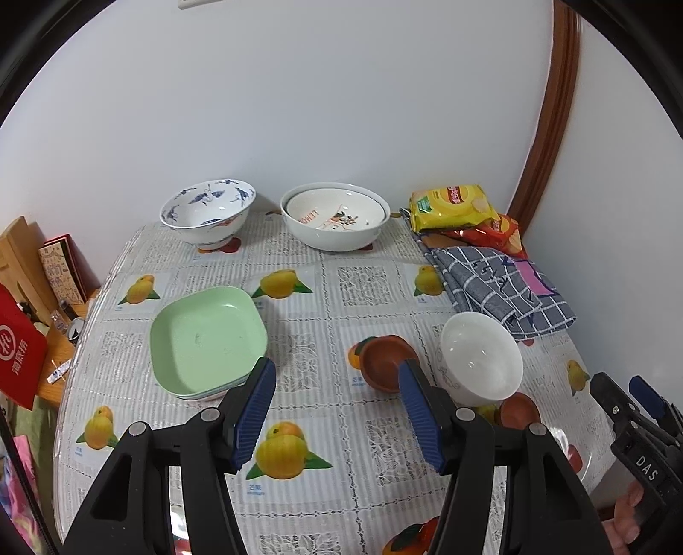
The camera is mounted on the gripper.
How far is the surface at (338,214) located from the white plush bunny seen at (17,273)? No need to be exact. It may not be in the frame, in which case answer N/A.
N/A
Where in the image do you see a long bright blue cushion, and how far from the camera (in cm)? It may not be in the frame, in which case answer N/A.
N/A
